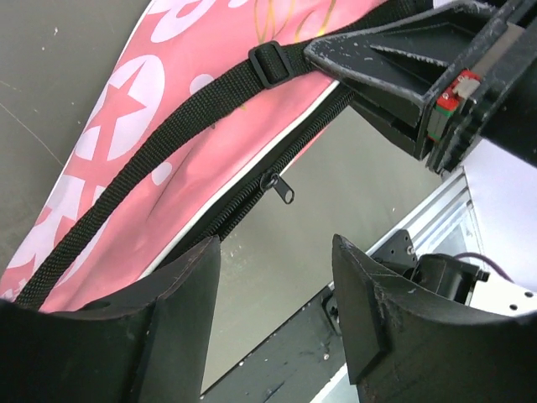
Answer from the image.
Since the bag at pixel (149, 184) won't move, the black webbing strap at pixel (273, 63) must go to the left in the image to meet it.
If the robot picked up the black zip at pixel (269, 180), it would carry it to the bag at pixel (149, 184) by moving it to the left in the frame.
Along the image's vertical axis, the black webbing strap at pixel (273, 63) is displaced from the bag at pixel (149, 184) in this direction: up.
